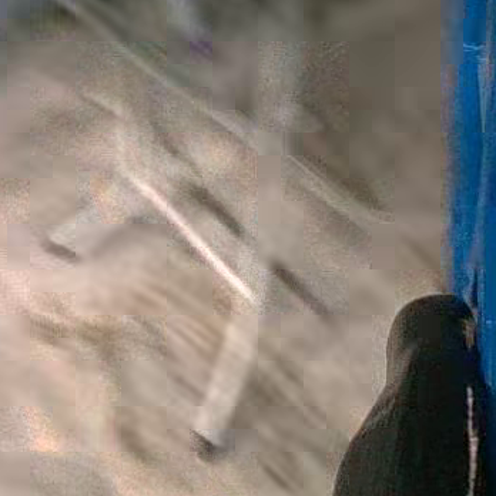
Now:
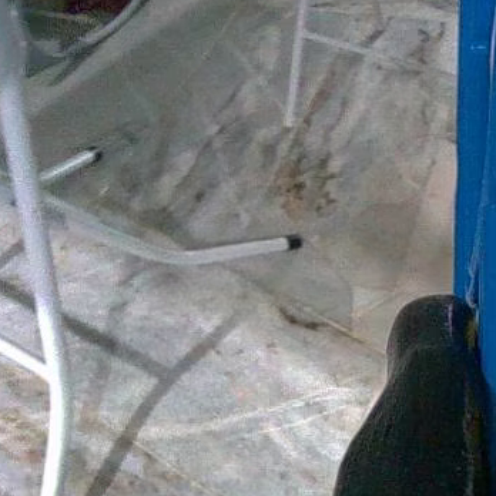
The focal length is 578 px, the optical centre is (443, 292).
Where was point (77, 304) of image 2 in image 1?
[279, 245]
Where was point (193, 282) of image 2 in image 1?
[374, 250]
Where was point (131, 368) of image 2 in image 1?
[309, 310]
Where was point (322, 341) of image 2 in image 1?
hidden
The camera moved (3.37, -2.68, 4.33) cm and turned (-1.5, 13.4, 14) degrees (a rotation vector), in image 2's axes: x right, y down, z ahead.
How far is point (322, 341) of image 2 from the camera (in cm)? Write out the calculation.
Same point in image 1: hidden, so can't triangulate
Depth ≈ 92.9 cm
